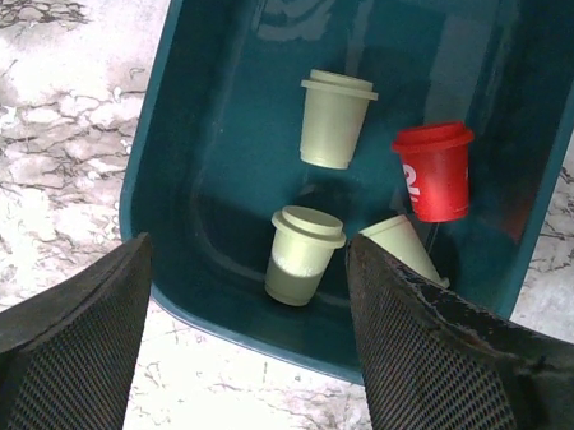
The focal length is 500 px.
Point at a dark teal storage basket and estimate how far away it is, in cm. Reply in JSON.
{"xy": [153, 175], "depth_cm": 22.7}
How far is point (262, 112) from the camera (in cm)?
26.6
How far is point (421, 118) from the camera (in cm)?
25.3
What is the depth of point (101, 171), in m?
0.285
